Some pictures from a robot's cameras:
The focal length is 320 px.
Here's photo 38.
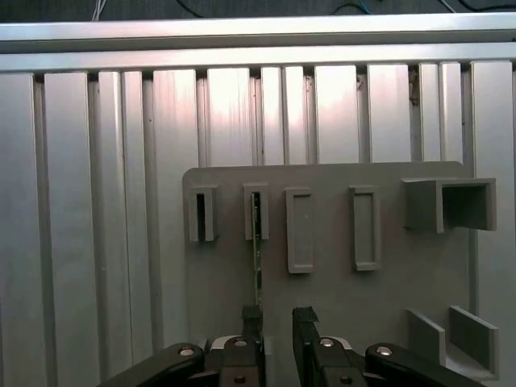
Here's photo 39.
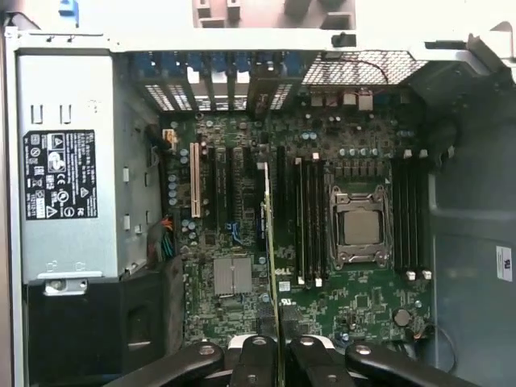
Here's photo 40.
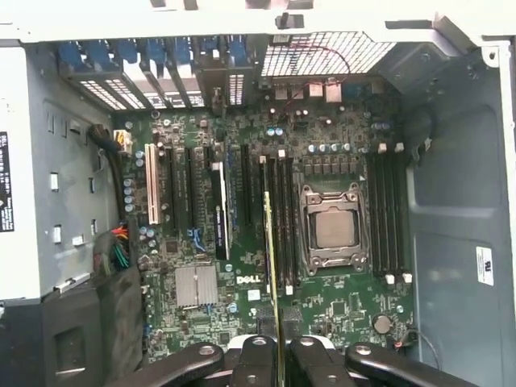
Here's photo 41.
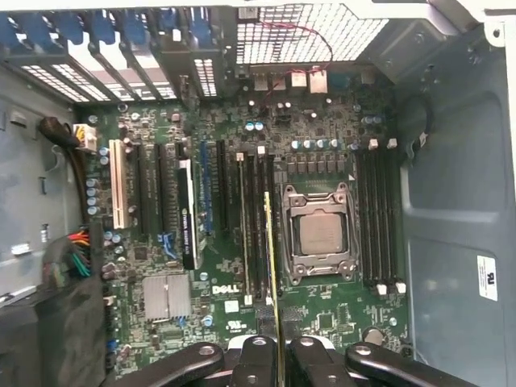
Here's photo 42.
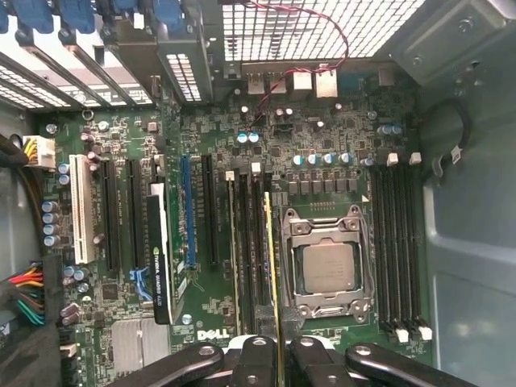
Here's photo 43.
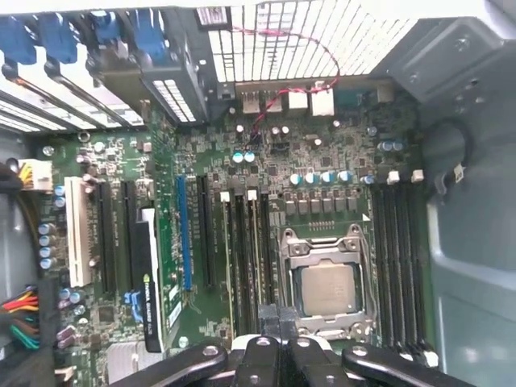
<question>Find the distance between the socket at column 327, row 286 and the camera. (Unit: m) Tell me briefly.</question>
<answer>Its depth is about 0.260m.</answer>
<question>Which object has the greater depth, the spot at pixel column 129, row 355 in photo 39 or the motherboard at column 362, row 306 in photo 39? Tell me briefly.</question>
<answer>The motherboard at column 362, row 306 in photo 39 is further away.</answer>
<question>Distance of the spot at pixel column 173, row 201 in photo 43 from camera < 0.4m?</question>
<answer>yes</answer>
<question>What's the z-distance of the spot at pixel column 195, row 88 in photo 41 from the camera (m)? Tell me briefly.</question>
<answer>About 0.276m.</answer>
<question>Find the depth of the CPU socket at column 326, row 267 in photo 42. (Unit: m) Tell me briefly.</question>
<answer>It's roughly 0.268m from the lens.</answer>
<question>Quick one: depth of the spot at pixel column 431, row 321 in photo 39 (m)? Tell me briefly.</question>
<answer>Somewhere near 0.399m.</answer>
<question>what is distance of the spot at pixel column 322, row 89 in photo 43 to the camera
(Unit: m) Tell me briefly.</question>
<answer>It's about 0.241m away.</answer>
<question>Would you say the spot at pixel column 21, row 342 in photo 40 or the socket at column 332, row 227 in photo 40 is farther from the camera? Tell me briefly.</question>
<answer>The farther one is the socket at column 332, row 227 in photo 40.</answer>
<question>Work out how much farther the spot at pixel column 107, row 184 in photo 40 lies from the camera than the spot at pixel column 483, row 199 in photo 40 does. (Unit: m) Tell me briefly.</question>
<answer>Estimated 0.065m.</answer>
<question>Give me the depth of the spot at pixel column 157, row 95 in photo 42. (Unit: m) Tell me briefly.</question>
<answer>The spot at pixel column 157, row 95 in photo 42 sits about 0.200m away.</answer>
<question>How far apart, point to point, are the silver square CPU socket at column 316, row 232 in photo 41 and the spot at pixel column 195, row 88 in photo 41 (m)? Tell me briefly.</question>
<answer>About 0.180m apart.</answer>
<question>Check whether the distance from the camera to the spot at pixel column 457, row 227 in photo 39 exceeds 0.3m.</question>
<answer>yes</answer>
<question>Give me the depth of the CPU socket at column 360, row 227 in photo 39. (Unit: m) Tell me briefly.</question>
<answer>Its depth is about 0.387m.</answer>
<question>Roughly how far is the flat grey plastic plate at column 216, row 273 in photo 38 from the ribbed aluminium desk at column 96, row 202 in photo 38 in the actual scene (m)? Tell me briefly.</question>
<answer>The distance is about 0.103m.</answer>
